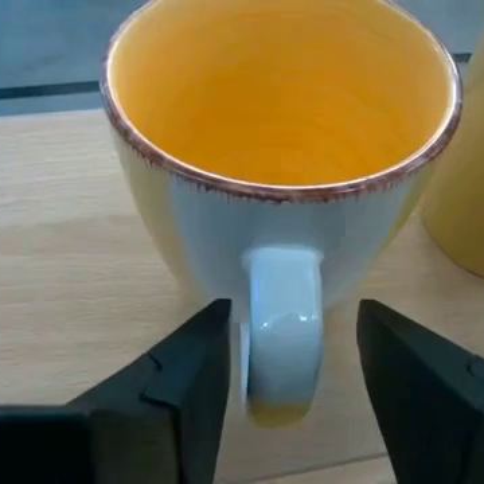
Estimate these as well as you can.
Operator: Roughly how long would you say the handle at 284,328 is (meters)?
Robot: Approximately 0.037 m
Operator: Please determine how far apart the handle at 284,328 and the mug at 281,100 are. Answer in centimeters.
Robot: Approximately 8.6 cm
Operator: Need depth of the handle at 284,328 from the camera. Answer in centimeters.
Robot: Approximately 8.1 cm
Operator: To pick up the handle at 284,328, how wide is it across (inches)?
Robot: Approximately 0.5 in
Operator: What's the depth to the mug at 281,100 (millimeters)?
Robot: Approximately 140 mm
